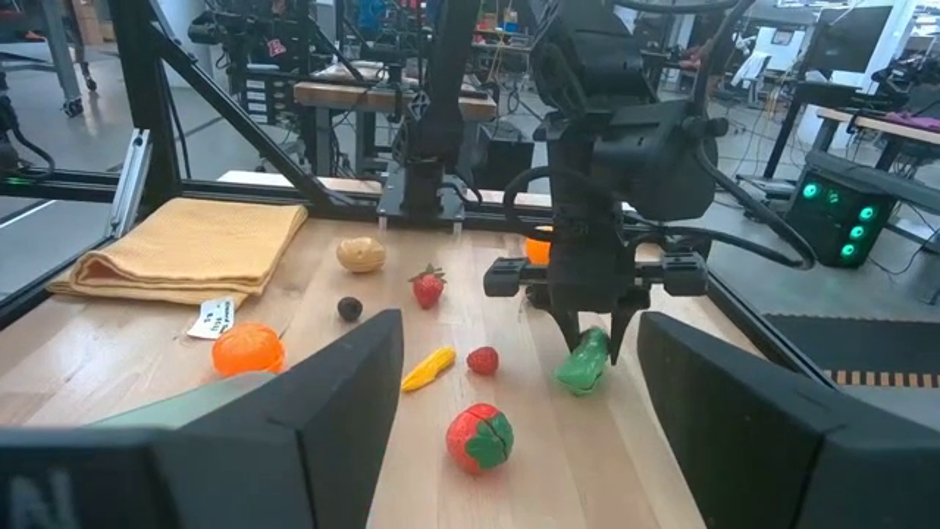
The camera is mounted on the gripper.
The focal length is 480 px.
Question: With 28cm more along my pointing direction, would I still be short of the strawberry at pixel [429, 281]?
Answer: yes

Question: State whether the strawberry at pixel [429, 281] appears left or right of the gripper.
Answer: Hmm, left.

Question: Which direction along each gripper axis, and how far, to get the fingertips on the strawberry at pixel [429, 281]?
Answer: It's 5.2cm to the left, 14.2cm down and 36.6cm forward in the gripper's frame.

